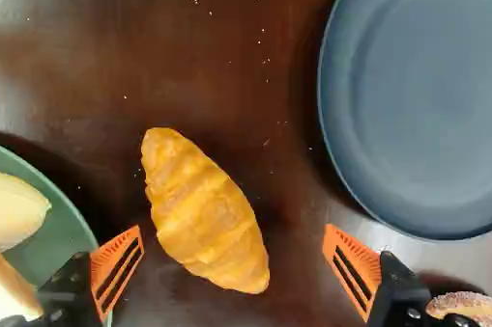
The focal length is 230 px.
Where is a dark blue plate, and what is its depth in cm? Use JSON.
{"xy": [441, 89], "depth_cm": 18.8}
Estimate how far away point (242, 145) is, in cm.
18.3
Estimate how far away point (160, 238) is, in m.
0.15
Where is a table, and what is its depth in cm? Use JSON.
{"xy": [233, 37], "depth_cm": 17.1}
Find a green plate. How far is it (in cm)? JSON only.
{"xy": [69, 224], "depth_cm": 16.5}
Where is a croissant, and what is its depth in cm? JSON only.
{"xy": [207, 212], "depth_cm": 14.4}
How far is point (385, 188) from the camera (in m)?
0.19
